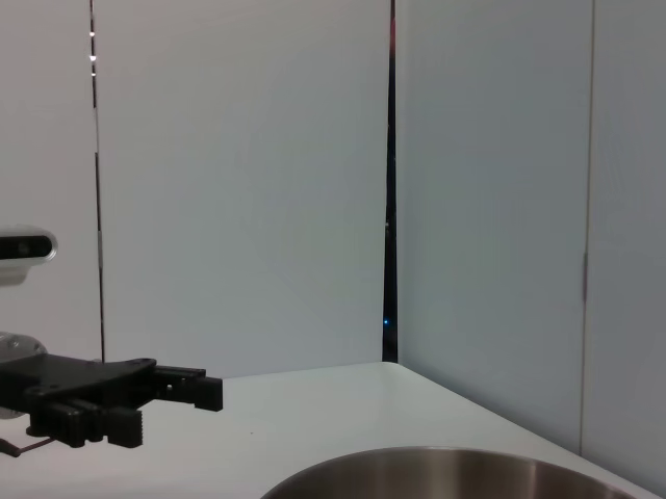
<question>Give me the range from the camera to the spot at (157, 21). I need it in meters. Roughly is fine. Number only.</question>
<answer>0.79</answer>
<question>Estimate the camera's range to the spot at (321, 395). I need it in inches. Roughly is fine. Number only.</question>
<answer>32</answer>
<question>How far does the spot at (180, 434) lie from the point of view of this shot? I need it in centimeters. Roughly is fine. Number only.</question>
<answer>69</answer>
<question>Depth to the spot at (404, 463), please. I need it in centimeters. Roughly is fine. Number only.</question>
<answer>41</answer>
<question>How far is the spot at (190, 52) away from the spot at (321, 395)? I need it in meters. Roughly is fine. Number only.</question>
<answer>0.47</answer>
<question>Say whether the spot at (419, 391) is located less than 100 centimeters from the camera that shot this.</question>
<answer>Yes.</answer>
